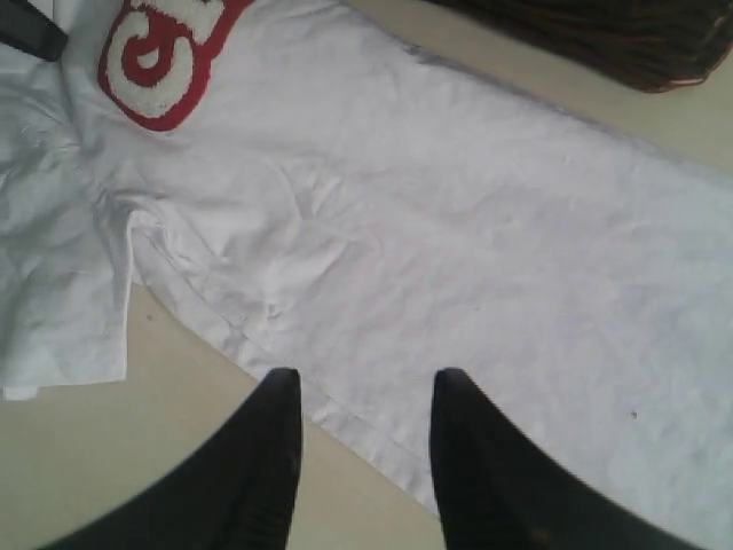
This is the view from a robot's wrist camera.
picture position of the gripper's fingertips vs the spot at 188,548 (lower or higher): Higher.
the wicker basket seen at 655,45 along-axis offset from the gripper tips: 22 centimetres.
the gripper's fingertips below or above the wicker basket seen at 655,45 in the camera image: Below.
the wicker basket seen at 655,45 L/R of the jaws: Right.
